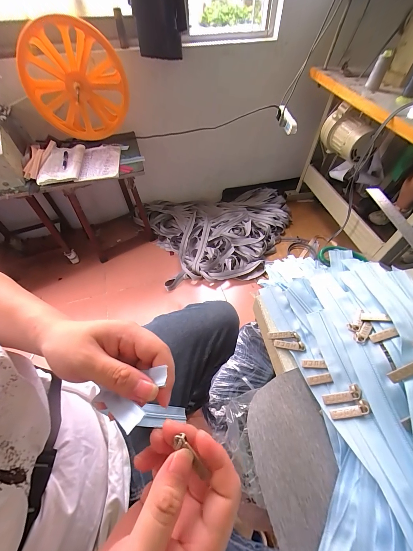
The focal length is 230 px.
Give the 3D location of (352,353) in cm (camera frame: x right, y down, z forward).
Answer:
(16.4, 8.8, 26.2)

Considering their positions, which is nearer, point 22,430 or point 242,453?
point 22,430

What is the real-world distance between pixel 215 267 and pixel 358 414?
1.04 metres

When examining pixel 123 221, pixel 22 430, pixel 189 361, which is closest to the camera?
pixel 22 430

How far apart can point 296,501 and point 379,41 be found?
76.89 inches

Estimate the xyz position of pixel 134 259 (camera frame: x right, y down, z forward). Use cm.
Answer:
(-41.4, -9.2, 134.4)

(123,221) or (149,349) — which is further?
(123,221)

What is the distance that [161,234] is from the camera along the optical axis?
1.39 meters

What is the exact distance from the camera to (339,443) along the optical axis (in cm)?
23.7

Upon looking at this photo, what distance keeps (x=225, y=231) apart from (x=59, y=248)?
885 mm

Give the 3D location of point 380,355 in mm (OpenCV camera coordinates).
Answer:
(187, 86, 251)

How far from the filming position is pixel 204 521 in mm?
161

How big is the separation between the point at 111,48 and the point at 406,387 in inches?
44.45

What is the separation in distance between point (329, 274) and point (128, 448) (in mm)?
406

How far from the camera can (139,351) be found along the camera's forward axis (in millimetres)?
215

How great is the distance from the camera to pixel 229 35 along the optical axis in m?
1.11

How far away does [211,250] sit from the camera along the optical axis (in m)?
1.27

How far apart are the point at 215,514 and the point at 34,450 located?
0.20m

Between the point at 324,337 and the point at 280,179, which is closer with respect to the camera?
the point at 324,337

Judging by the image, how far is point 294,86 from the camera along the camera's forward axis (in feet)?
3.99

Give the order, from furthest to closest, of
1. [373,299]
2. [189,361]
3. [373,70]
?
[373,70], [189,361], [373,299]

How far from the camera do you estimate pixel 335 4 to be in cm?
107.1

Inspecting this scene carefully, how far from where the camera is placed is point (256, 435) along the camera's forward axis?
0.28m
